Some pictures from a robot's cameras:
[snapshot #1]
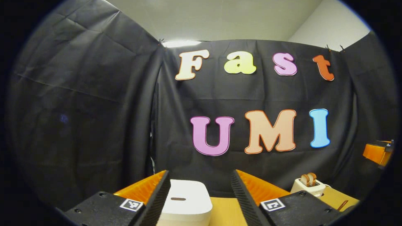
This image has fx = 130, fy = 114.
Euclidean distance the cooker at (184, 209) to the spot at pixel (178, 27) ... 224.0 centimetres
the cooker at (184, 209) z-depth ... 32.4 centimetres
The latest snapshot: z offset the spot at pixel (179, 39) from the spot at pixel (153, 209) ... 158.8 centimetres
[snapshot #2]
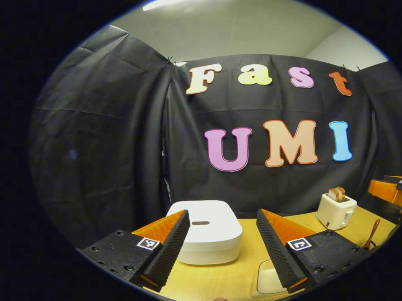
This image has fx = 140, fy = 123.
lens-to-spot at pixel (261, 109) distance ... 68.9 centimetres
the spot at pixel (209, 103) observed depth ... 84.4 centimetres
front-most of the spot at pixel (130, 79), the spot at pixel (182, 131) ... the spot at pixel (130, 79)
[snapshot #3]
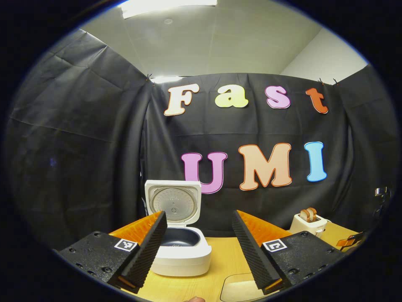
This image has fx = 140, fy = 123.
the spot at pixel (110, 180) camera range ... 57.7 centimetres
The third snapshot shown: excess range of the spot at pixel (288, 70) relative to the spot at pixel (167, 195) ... 77.2 centimetres
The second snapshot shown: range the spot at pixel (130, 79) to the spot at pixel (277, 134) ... 90.7 centimetres
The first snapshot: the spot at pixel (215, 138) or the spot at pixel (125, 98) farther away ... the spot at pixel (215, 138)
